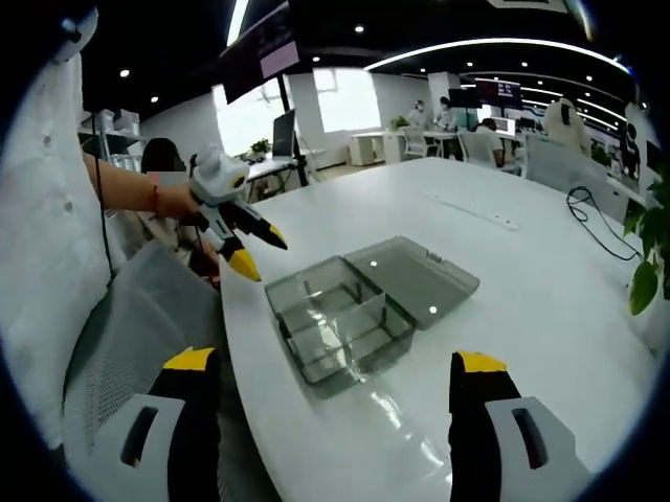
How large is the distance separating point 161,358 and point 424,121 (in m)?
4.609

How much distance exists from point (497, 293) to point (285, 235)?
44.6 centimetres

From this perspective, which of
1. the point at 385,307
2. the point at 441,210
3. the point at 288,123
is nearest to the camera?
the point at 385,307

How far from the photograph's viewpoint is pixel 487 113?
2909 mm

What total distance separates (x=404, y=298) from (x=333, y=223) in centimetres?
31.8

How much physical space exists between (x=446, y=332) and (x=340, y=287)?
0.535ft

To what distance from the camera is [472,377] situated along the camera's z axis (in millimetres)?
69

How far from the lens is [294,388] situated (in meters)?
0.199

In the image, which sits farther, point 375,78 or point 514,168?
point 375,78

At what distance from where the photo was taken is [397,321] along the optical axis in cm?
22.4

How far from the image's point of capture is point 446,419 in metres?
0.140

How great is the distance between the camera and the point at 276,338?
0.261 meters

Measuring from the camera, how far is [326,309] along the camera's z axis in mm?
292

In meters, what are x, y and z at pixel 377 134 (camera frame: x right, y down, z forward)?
(0.871, -2.542, 4.076)

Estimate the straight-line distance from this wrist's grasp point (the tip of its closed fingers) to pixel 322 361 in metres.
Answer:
0.113

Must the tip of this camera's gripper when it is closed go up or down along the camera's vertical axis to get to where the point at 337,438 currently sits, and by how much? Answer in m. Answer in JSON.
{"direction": "down", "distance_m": 0.101}

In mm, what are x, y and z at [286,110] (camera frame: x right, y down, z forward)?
(-236, -698, 877)

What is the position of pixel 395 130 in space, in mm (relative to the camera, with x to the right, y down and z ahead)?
(1161, -2457, 3715)

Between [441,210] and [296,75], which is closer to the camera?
[441,210]

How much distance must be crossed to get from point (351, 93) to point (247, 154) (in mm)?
3363

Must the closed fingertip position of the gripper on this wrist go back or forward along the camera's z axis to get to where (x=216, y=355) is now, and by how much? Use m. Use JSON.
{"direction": "back", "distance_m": 0.031}

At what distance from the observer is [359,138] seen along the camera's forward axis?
4400mm

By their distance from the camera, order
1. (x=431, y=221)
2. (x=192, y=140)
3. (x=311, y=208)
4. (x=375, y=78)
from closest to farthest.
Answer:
(x=431, y=221) < (x=311, y=208) < (x=192, y=140) < (x=375, y=78)

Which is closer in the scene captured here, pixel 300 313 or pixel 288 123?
pixel 300 313

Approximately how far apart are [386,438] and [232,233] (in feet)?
0.965

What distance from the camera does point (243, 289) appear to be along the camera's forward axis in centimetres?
36.1

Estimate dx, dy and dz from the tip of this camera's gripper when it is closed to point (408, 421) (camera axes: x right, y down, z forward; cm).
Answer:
(6.2, 8.7, 2.4)
